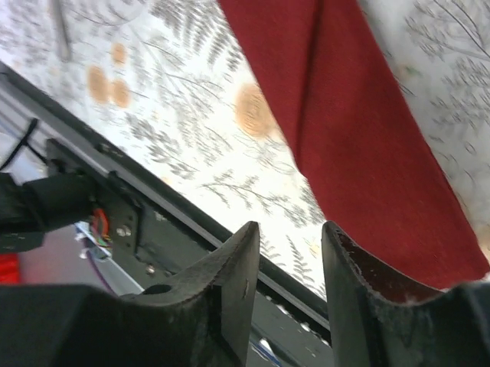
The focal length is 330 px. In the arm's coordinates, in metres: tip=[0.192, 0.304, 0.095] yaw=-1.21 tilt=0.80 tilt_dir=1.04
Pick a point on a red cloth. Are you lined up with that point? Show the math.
Red cloth: at (366, 162)
Going straight down, the gripper lands at: (357, 186)
Gap right in the image ≈ 0.005 m
Gap up in the image ≈ 0.016 m
Image right, in the arm's axes = (cos(yaw), sin(yaw)) = (cos(-1.21), sin(-1.21)) = (0.353, -0.936)
Image up, in the arm's axes = (-sin(yaw), cos(yaw)) = (0.936, 0.353)
Move = gap right * image right + gap up * image up = 0.005 * (0.353, -0.936) + 0.016 * (0.936, 0.353) = (0.017, 0.001) m
Goal = tip + move = (0.192, 0.304) + (0.017, 0.001) = (0.209, 0.305) m
Distance to move = sqrt(0.017^2 + 0.001^2) = 0.017 m
Lined up (within 0.02 m)? 0.017 < 0.02, so yes
